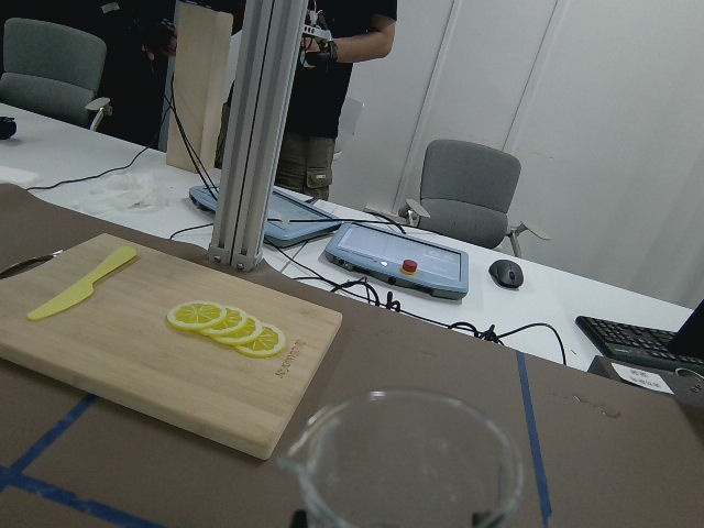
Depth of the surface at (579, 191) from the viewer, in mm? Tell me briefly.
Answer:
In camera coordinates, the surface at (579, 191) has a depth of 2434 mm.
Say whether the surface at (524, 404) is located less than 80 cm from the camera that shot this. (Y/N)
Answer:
Y
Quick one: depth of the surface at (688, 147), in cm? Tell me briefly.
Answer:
The surface at (688, 147) has a depth from the camera of 227 cm.
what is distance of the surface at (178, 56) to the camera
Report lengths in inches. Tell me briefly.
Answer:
The range from the camera to the surface at (178, 56) is 49 in.
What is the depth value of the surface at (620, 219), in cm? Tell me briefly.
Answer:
The range from the camera to the surface at (620, 219) is 245 cm.
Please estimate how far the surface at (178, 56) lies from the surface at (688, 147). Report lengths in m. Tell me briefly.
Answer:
Taking depth into account, the surface at (178, 56) and the surface at (688, 147) are 2.18 m apart.
